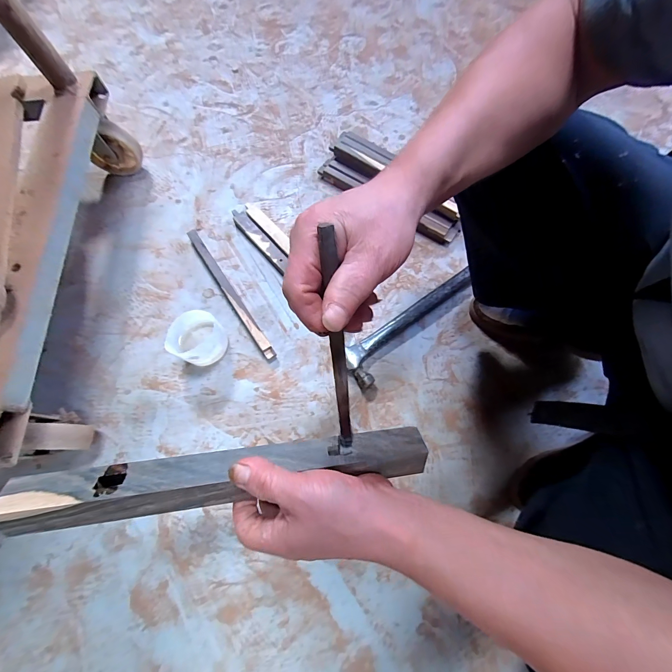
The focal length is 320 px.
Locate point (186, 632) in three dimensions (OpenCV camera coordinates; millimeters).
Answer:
(-238, 473, 508)

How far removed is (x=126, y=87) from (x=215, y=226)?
0.58 metres

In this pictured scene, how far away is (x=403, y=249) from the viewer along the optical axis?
20.1 cm

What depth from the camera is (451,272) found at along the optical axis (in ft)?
2.27

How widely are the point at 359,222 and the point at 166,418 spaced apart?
1.936 ft

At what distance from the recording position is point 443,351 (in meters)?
0.64

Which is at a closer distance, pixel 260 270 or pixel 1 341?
pixel 1 341

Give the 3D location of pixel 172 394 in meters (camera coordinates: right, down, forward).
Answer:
(-0.325, 0.116, 0.634)

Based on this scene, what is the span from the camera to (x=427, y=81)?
898mm

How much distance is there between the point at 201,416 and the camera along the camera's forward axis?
61.9 centimetres

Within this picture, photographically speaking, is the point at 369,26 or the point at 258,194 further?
the point at 369,26

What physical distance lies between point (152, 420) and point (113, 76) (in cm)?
103.2

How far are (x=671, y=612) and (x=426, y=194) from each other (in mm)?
294

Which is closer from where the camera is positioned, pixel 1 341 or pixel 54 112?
pixel 1 341

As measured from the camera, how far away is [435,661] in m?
0.49

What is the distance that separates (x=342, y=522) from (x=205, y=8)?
60.10 inches

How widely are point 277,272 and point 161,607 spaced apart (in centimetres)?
63.9

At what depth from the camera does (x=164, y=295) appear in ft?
2.31

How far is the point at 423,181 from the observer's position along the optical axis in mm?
221

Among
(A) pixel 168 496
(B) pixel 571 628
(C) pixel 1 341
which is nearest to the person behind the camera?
(B) pixel 571 628

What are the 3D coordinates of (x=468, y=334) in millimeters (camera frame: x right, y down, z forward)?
(270, -3, 653)

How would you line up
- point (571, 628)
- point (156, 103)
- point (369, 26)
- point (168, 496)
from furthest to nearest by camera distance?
point (369, 26) > point (156, 103) > point (168, 496) > point (571, 628)

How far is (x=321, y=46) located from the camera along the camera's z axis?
3.135 ft
